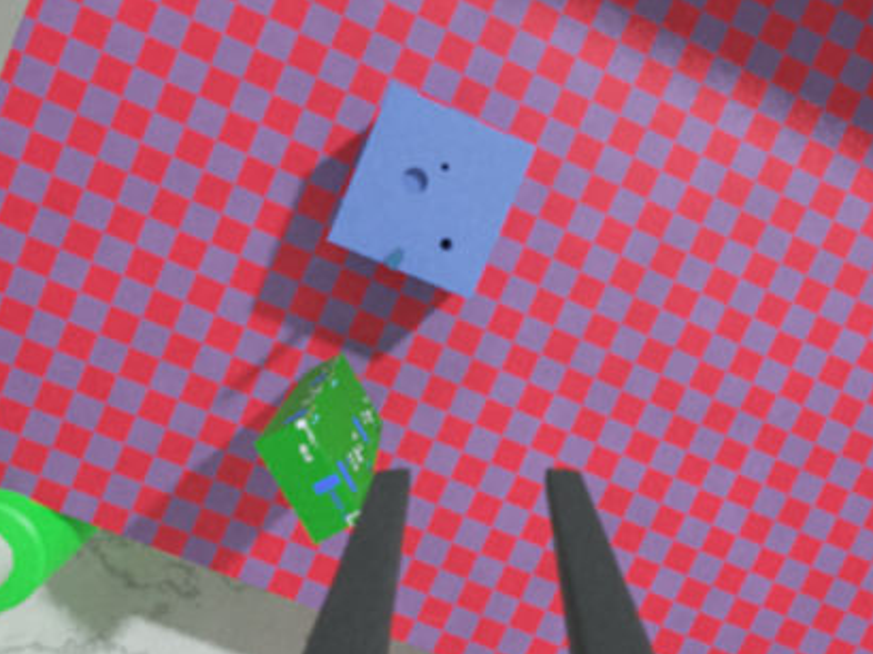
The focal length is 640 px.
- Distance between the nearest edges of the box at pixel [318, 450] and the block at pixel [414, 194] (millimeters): 82 mm
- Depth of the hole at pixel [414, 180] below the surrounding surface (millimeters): 6 mm
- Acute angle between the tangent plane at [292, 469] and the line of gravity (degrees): 90°
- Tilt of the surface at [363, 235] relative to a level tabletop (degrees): 0°
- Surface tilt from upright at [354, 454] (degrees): 0°
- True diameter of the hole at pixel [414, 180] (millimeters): 17 mm
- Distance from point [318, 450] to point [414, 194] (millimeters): 164 mm
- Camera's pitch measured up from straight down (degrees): 11°
